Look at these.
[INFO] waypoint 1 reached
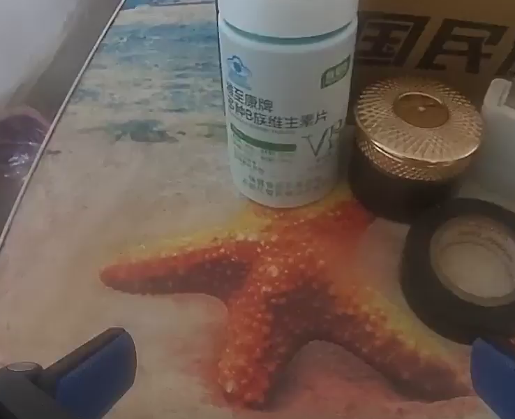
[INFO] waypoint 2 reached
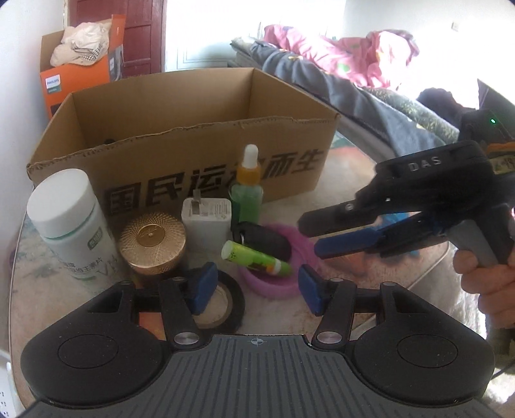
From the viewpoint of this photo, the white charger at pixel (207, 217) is 19.3cm away.
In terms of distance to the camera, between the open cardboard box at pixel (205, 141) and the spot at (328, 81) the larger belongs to the spot at (328, 81).
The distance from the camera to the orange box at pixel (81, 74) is 79.9cm.
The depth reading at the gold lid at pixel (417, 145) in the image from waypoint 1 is 19.7cm.
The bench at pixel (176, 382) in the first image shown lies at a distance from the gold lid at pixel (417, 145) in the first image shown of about 12.9cm.
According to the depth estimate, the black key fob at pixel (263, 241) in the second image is 20.4cm from the camera.
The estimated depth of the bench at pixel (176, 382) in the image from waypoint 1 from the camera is 18.5cm.
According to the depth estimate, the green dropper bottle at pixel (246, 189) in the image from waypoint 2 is 20.4cm from the camera.
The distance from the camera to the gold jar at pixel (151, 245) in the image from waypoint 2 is 16.9cm.
